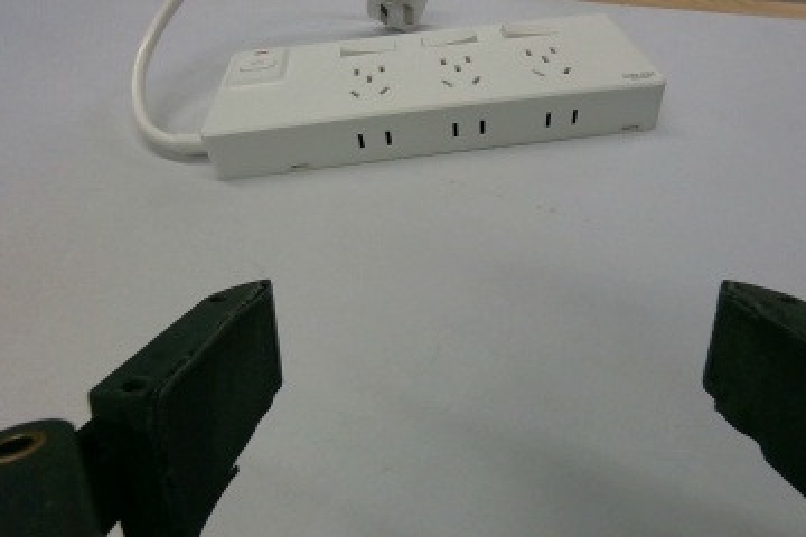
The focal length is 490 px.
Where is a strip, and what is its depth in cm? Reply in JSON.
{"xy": [433, 92], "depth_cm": 22.5}
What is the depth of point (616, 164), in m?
0.22
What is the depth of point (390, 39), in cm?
26.8
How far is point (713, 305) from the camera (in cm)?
16.3
